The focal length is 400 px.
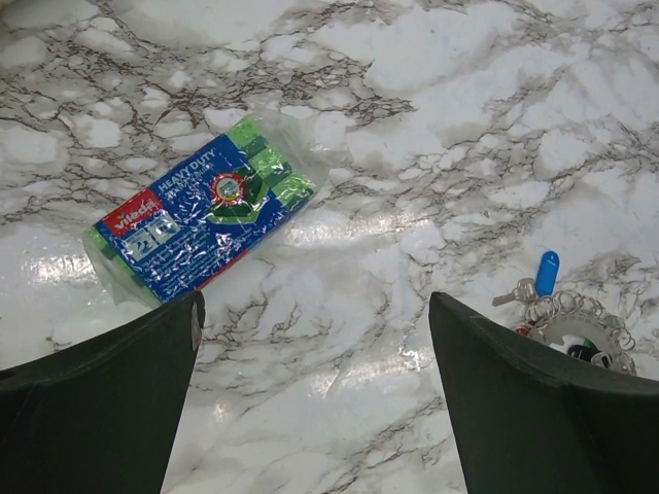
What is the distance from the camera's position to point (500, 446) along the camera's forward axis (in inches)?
3.48

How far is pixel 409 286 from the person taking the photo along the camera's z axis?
352mm

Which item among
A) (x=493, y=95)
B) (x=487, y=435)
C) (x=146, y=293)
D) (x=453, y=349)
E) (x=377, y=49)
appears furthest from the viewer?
(x=493, y=95)

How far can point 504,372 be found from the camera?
0.09 meters

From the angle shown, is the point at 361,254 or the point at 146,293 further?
the point at 361,254

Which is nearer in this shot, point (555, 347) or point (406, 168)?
point (406, 168)

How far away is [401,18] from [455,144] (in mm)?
127

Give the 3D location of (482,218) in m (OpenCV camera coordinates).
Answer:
(0.142, -0.031, 0.381)

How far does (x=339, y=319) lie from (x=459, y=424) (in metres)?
0.22

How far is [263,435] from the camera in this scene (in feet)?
1.00

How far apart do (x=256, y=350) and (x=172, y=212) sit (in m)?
0.13

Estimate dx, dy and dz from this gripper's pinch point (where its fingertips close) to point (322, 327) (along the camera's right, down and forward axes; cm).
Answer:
(-0.1, 4.2, 17.6)

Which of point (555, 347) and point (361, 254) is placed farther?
point (555, 347)

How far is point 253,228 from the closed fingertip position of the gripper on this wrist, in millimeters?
105

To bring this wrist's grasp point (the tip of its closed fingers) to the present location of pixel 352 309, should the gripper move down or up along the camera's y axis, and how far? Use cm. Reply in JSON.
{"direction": "down", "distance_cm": 2.9}

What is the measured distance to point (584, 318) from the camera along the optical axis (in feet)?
1.32

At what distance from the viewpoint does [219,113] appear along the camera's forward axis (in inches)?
12.29

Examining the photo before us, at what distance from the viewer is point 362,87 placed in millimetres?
352

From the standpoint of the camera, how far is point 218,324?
11.85 inches

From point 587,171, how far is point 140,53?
1.443 feet

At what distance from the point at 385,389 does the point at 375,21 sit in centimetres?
32.5

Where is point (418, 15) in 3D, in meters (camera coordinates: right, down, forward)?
(0.081, -0.222, 0.376)

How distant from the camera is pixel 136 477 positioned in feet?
0.33

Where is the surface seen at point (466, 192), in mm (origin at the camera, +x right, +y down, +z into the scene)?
(126, -55, 378)

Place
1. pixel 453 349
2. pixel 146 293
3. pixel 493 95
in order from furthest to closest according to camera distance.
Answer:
pixel 493 95 > pixel 146 293 > pixel 453 349

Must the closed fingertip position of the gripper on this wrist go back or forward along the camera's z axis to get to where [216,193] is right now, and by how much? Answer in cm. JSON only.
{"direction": "forward", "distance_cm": 8.5}

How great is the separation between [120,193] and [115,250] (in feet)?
0.29
